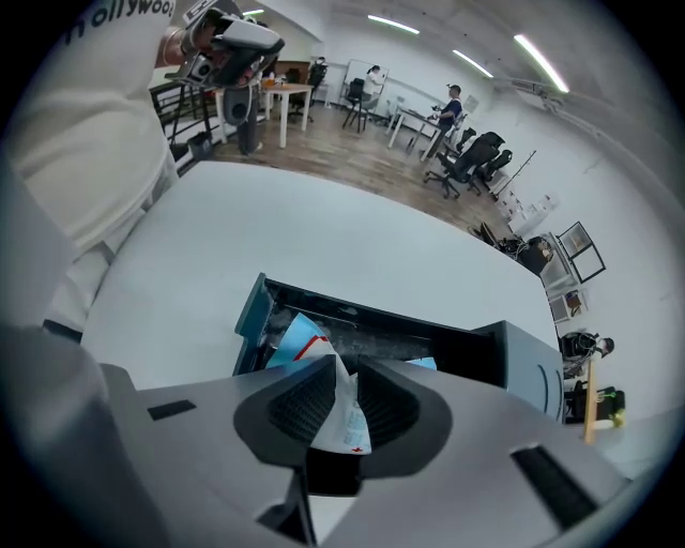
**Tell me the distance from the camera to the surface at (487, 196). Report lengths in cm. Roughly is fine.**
about 294 cm

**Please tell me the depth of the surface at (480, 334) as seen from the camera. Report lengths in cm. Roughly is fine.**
about 12 cm

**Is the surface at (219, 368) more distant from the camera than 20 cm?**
no

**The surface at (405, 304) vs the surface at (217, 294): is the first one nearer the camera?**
no

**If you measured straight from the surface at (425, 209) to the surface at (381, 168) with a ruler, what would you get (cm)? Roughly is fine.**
about 84 cm

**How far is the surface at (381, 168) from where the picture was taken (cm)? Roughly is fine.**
about 192 cm

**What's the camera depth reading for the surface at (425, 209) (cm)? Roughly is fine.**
about 169 cm

